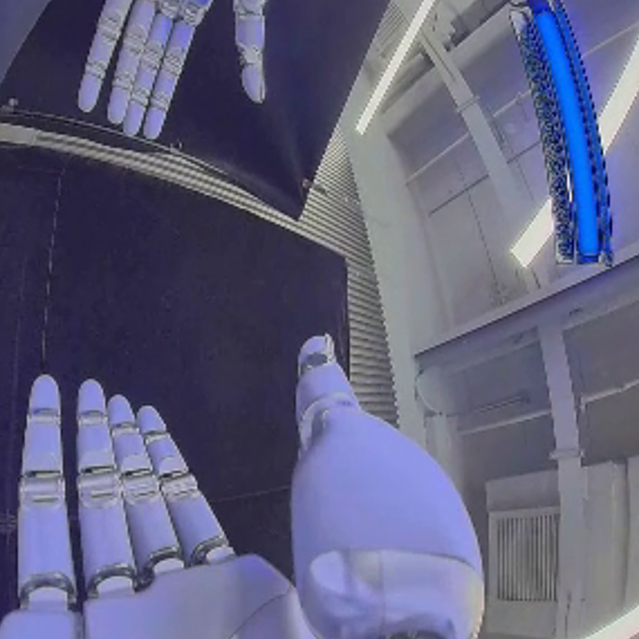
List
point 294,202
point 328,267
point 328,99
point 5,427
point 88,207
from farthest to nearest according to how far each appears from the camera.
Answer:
point 328,267 > point 294,202 > point 328,99 > point 88,207 > point 5,427

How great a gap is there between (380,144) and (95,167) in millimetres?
2546

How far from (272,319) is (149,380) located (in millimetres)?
480

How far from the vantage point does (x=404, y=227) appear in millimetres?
2570

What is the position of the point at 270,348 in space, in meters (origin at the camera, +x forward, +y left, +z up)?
(1.025, 0.168, -0.080)

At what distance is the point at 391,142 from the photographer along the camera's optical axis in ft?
9.795

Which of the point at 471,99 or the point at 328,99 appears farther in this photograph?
the point at 471,99

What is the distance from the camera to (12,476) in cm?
38.3

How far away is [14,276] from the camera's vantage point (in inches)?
18.86

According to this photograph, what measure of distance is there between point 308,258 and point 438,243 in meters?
1.881

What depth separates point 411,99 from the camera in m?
2.807

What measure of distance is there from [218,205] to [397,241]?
1696 millimetres

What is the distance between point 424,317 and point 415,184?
117.5 cm

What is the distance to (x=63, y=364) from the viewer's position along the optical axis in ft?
1.760

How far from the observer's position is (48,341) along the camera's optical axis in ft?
1.696

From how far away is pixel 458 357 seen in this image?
81.49 inches

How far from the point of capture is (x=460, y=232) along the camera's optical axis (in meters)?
2.591

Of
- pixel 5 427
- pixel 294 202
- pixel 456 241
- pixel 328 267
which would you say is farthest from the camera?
pixel 456 241

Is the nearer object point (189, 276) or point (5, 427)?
point (5, 427)

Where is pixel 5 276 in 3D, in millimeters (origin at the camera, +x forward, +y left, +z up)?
(461, 737, 124)

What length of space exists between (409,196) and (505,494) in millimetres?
2179

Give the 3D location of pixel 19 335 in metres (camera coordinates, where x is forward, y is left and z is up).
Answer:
(0.467, 0.691, 0.002)

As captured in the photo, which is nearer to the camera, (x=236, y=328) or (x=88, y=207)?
(x=88, y=207)
